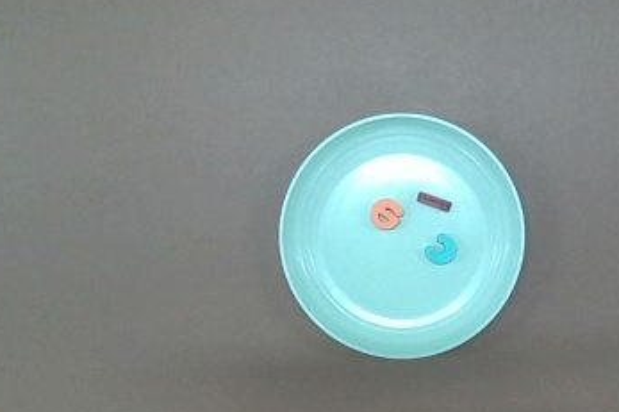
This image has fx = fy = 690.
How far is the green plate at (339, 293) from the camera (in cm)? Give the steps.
Physical size ≈ 19.8 cm
Edges: (279, 237), (525, 237)
Apparent size = 525 − 279 = 246 px
Distance from the camera = focal length × physical size / apparent size = 690 × 19.8 / 246 = 55.5 cm
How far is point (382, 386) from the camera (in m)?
0.599
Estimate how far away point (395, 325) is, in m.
0.581
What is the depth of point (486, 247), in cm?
56.9
